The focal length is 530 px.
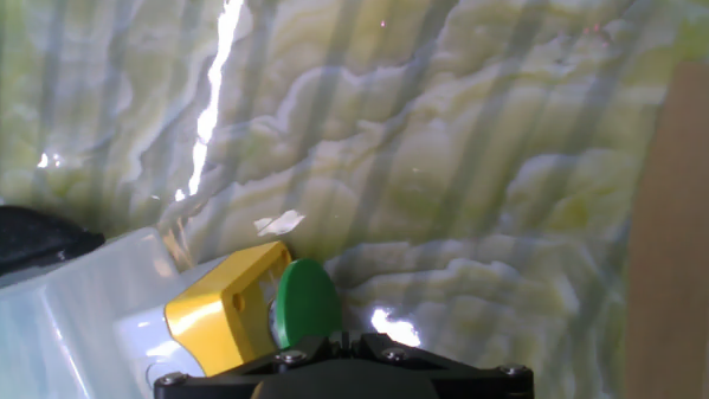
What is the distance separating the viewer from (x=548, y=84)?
239mm

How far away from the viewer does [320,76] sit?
0.876 feet

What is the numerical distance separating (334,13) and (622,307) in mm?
197

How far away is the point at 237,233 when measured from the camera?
30.7 centimetres

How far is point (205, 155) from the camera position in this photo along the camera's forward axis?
0.298 metres

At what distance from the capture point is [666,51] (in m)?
0.223

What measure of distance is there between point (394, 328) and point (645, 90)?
0.169m

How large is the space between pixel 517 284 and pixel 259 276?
12.9cm

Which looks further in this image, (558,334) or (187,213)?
(187,213)

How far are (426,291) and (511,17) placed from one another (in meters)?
0.142

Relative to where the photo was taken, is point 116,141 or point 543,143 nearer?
point 543,143

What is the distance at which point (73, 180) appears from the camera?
0.329 metres

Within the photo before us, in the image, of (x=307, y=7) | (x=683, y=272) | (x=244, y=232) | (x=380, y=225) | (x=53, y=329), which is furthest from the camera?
(x=244, y=232)

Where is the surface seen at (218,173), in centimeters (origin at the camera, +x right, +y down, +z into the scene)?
(-7.6, -1.5, 29.9)

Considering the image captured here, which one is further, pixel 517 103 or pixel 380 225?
pixel 380 225

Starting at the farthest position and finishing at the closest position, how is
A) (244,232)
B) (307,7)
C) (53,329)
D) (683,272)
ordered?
(244,232)
(307,7)
(53,329)
(683,272)

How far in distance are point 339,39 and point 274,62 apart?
3.7 centimetres

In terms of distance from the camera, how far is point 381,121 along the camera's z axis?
265 millimetres

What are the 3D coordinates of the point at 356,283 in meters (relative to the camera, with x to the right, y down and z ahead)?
(0.001, 0.046, 0.295)

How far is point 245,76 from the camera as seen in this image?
27.8 centimetres

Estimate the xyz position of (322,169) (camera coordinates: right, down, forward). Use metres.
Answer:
(-0.017, -0.016, 0.282)

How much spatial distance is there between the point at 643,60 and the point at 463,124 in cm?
7.9

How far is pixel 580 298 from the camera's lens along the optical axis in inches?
10.37
